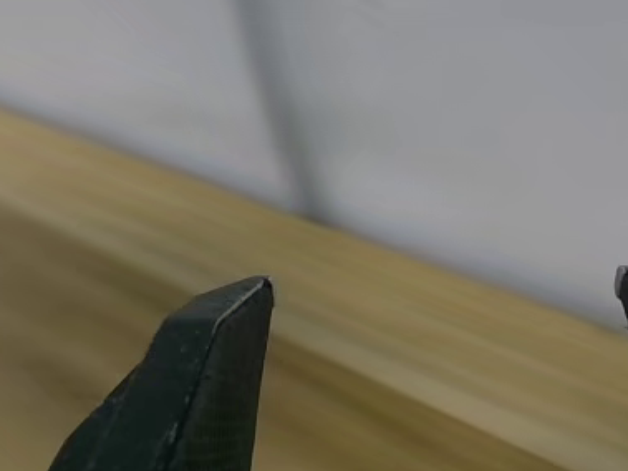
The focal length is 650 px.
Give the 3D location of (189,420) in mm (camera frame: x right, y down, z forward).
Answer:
(-12, 19, 67)

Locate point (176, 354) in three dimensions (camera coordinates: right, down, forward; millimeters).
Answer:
(-15, 13, 74)

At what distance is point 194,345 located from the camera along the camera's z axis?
7.5 cm

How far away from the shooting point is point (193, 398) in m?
0.07

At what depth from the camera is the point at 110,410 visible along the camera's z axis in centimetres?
7.0

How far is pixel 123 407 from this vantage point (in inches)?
2.72

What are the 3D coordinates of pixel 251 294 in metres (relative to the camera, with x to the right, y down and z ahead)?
(-0.009, 0.008, 0.092)

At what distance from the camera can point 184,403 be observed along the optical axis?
68mm

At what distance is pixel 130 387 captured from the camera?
0.07 meters

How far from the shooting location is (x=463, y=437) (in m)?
0.21

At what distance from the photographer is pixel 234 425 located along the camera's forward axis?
8.1 centimetres

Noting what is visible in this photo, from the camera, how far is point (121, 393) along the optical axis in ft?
0.23
